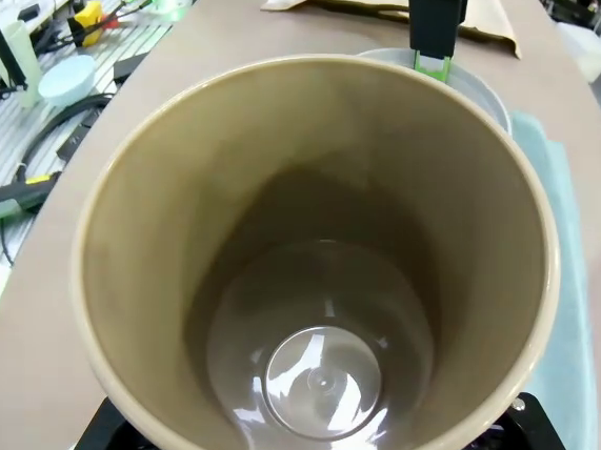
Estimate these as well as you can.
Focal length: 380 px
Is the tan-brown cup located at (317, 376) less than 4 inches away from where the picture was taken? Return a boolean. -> False
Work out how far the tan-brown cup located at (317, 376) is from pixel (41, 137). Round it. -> About 25 inches
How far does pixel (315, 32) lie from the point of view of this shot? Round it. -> About 17 inches
